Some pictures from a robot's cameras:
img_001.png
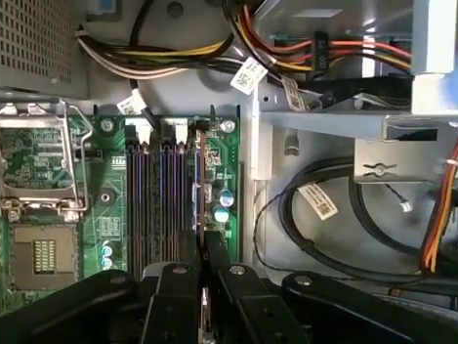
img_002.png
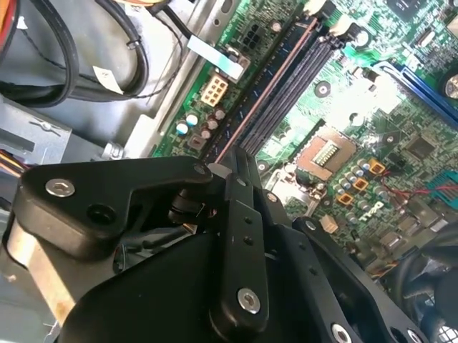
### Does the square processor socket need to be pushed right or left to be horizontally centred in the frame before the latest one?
Right

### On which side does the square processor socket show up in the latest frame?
Right

